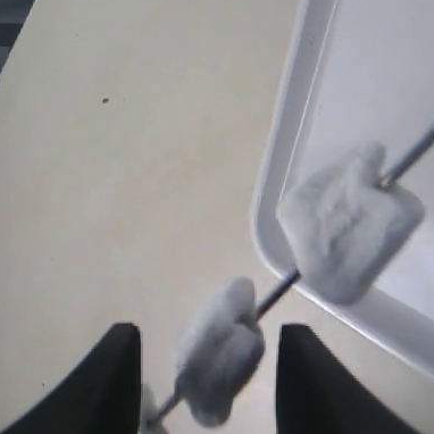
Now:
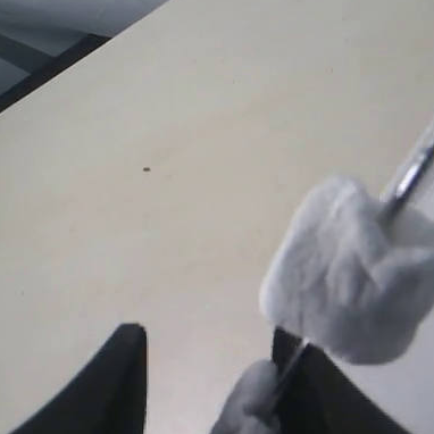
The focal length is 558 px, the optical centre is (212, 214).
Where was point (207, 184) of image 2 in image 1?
[155, 94]
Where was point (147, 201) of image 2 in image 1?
[114, 132]
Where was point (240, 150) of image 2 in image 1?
[171, 46]
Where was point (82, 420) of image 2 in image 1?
on the gripper
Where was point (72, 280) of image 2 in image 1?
[81, 231]
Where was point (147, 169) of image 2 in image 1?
[105, 100]
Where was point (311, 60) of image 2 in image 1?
out of view
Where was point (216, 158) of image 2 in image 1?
[154, 64]
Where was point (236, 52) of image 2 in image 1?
out of view
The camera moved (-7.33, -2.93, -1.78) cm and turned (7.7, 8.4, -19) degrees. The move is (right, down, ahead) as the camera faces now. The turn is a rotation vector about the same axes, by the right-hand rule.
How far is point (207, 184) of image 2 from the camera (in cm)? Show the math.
In image 1: (155, 94)
Lens distortion: small
Corrected for the turn = (155, 94) rotated by (-7.7, -8.4, 19) degrees = (104, 142)
Shift in x = 104 − 207 = -103 px
Pixels from centre = 104 − 212 = -108 px
Depth = (focal length × move right − pixels from centre × move ahead) ÷ shift = (558 × (-7.33) − (-108) × (-1.78)) ÷ (-103) = (-4090.14 − 192.24) ÷ (-103) = -4282.38 ÷ (-103) = 41.6 cm
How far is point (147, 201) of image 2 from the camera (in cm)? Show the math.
In image 1: (114, 132)
Lens distortion: small
Corrected for the turn = (114, 132) rotated by (-7.7, -8.4, 19) degrees = (51, 163)
Shift in x = 51 − 147 = -96 px
Pixels from centre = 51 − 212 = -161 px
Depth = (focal length × move right − pixels from centre × move ahead) ÷ shift = (558 × (-7.33) − (-161) × (-1.78)) ÷ (-96) = (-4090.14 − 286.58) ÷ (-96) = -4376.72 ÷ (-96) = 45.6 cm
